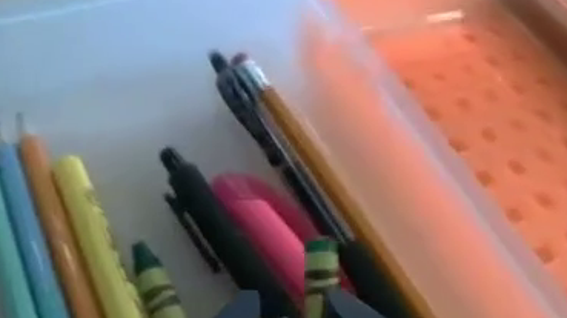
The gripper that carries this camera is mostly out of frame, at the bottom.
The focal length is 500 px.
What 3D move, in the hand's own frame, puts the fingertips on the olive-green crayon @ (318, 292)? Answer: Right 0.5 cm, then up 0.7 cm, then back 0.4 cm.
